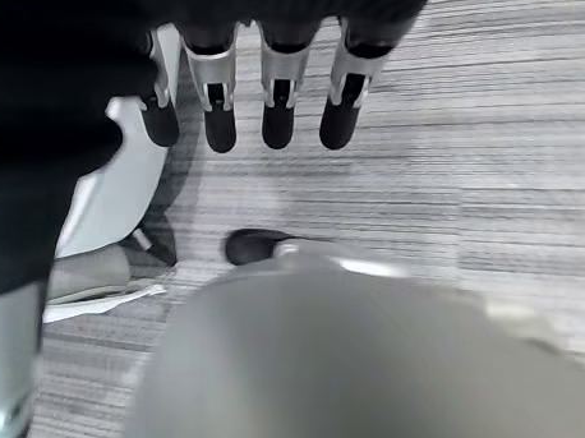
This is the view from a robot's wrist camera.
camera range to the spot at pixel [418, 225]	58.9 cm.
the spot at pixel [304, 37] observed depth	12.7 cm.
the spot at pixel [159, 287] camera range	60.5 cm.
